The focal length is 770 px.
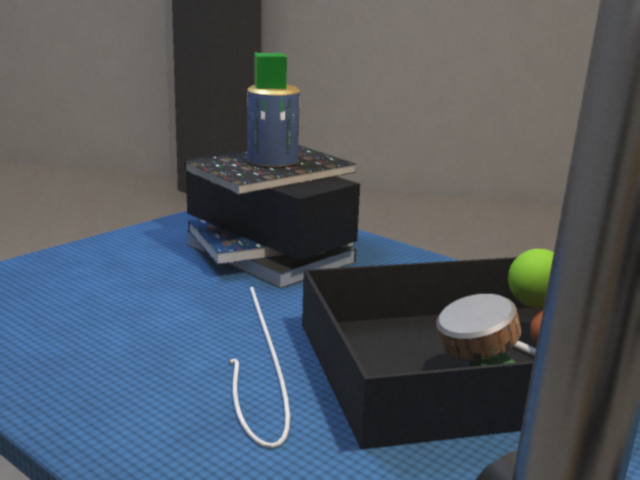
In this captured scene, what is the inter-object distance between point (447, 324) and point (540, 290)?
130 mm

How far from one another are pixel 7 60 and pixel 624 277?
166.44 inches

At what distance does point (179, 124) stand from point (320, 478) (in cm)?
320.7

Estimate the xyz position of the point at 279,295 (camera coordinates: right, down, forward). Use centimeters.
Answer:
(-5.4, 7.5, 103.8)

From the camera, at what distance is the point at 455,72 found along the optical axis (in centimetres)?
371.9

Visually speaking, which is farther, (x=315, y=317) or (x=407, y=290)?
(x=407, y=290)

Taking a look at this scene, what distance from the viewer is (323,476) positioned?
0.680 meters

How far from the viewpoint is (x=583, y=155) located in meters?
0.349

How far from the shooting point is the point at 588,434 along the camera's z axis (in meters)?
0.376

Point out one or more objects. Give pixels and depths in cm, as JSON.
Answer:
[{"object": "can", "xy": [273, 127], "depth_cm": 107.8}]

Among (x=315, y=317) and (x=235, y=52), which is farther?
(x=235, y=52)

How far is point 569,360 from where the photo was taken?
14.57 inches

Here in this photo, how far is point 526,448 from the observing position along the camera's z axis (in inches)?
15.82

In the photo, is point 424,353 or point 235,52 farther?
point 235,52

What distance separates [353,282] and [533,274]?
0.214m

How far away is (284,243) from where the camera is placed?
106.2 cm

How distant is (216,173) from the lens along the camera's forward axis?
1068mm

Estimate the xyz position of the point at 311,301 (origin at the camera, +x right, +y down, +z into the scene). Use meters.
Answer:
(-0.010, 0.071, 0.895)
